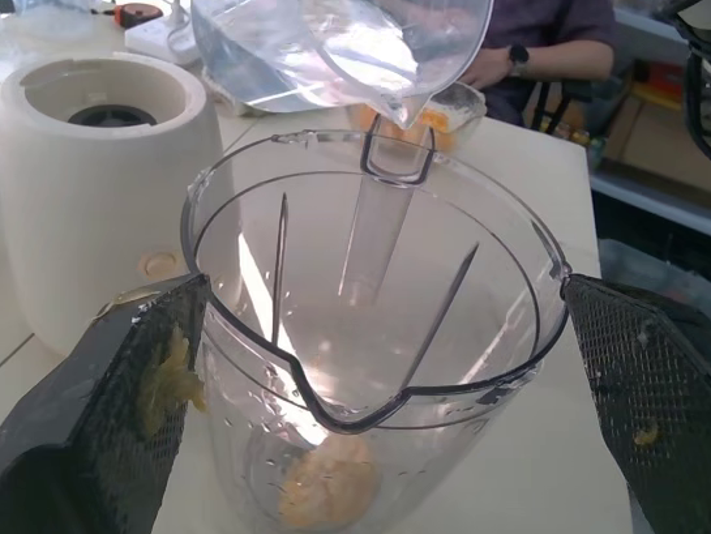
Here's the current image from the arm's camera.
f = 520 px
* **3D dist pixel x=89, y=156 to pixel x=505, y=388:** 20.8 cm
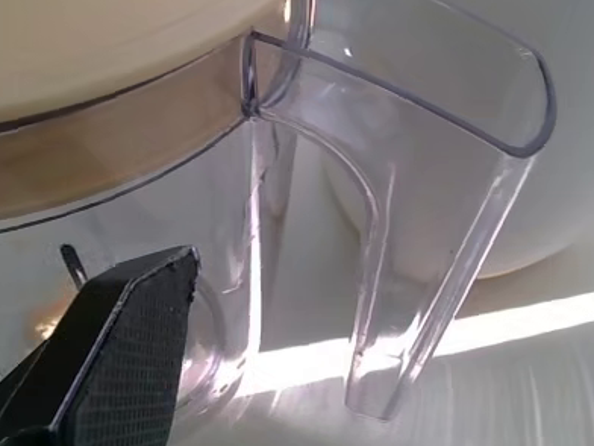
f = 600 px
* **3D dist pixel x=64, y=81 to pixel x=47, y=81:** 0.2 cm
